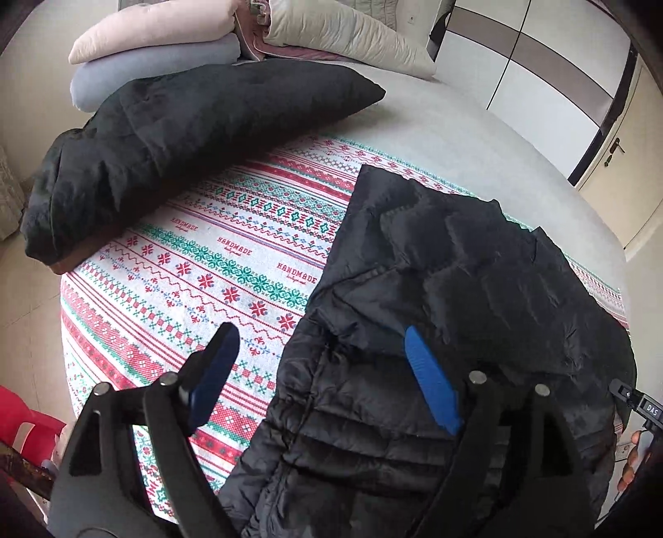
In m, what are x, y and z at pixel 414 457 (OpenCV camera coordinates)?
(0.068, 0.143, 0.138)

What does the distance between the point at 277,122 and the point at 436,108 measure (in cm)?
73.8

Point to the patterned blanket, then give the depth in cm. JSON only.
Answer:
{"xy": [207, 255], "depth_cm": 23.0}

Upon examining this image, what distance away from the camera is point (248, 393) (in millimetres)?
170

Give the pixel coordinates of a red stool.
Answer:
[25, 417]

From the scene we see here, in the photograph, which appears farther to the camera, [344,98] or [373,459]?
[344,98]

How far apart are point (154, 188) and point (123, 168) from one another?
1.68 inches

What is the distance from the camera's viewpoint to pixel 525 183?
0.55 meters

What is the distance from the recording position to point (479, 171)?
1.611 ft

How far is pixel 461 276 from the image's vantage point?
0.21m

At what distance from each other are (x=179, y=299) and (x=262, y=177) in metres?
0.19

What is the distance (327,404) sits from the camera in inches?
6.26

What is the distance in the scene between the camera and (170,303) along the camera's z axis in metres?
0.20

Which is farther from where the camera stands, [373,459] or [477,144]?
[477,144]

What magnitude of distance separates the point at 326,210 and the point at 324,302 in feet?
0.42

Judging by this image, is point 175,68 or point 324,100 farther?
point 175,68

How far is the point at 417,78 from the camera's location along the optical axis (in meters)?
1.03

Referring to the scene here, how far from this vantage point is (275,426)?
0.15 metres

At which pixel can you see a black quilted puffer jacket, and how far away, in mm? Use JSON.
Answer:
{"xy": [455, 290], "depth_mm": 200}

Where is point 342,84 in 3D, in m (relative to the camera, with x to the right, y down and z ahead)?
(0.035, -0.306, 0.360)
